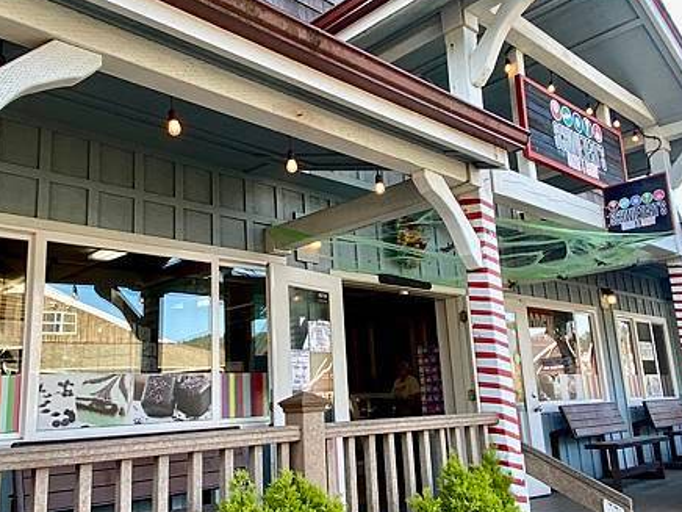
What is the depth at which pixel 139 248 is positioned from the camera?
14.1ft

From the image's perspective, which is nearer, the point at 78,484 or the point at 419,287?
the point at 78,484

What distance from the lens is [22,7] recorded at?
7.04 ft

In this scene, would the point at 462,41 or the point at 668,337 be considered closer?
the point at 462,41

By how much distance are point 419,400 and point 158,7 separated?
20.4 ft

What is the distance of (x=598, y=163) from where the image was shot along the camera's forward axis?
18.1ft

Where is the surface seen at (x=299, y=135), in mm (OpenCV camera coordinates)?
(-196, -574, 3110)

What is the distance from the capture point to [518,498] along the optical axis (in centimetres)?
360

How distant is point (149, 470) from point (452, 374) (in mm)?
3546

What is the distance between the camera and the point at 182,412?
14.3ft

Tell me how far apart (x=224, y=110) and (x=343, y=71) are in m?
0.57

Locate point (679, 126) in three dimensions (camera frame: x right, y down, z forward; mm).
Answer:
(3566, -1367, 6728)

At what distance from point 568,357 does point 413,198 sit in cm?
483

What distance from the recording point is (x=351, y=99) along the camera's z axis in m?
3.06

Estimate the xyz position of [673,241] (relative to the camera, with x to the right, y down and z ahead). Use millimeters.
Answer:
(3325, -141, 6395)

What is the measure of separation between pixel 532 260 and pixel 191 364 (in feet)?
10.4

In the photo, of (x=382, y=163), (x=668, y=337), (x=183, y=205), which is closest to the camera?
(x=382, y=163)

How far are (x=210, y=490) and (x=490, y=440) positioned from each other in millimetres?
1804

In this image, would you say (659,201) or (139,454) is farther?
(659,201)

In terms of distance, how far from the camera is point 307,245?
201 inches

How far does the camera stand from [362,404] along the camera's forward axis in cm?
847

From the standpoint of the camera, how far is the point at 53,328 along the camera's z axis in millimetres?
3920

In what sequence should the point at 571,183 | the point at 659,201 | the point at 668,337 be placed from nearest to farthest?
the point at 659,201 < the point at 571,183 < the point at 668,337
